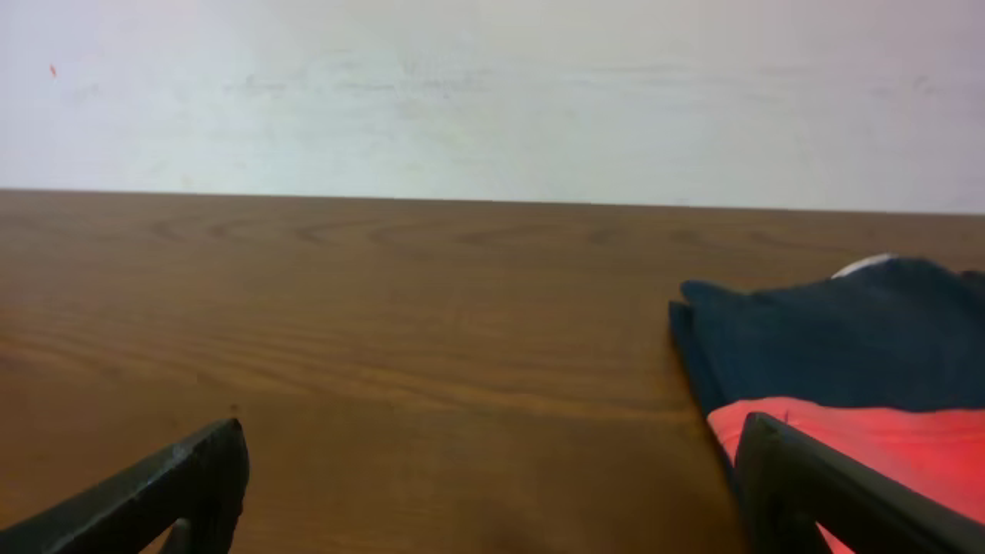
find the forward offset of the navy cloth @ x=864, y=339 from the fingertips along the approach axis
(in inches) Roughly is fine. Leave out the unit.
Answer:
8
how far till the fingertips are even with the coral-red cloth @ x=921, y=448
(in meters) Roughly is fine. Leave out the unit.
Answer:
0.12
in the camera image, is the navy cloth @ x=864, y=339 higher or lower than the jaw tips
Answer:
Higher
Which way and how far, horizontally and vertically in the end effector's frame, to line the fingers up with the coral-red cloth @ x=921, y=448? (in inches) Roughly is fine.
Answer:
right 9 / down 5
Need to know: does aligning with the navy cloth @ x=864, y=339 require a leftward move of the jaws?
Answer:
No
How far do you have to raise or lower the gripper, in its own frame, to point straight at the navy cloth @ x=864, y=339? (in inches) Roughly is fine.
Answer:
down 4
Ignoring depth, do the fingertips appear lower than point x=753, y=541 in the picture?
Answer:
No
